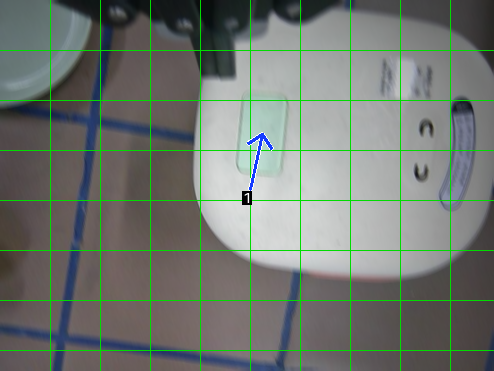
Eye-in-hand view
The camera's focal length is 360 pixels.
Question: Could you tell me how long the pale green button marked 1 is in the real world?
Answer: Approximately 0.044 metres

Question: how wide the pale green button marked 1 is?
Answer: Approximately 0.026 metres

